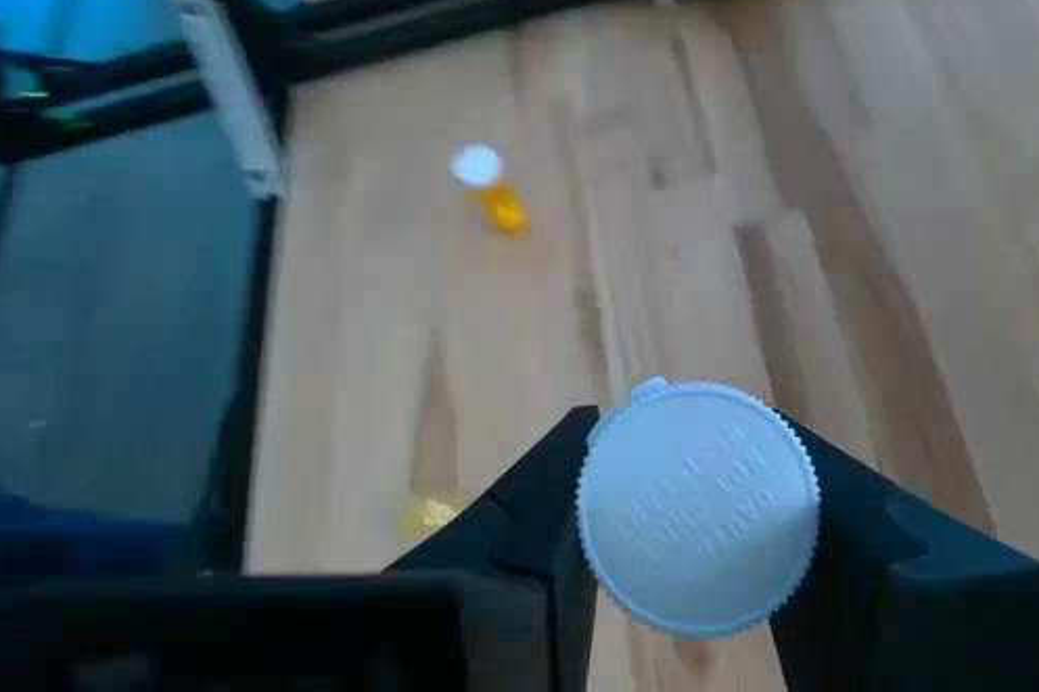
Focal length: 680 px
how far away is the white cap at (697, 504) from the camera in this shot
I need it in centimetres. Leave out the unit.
7.1
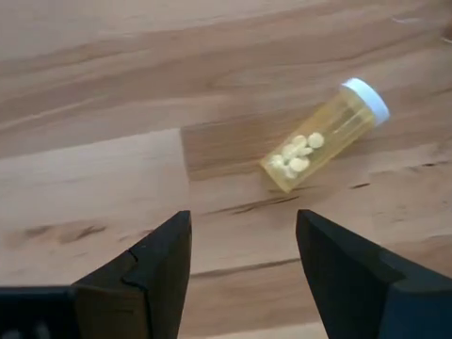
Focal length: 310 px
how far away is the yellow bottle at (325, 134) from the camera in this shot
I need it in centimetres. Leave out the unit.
16.8
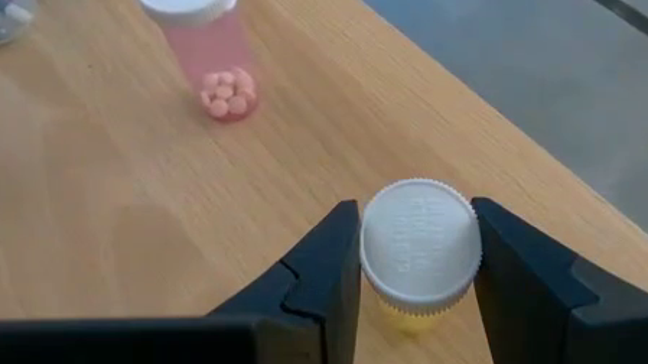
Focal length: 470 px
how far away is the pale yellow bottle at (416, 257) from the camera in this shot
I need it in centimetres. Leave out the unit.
9.1
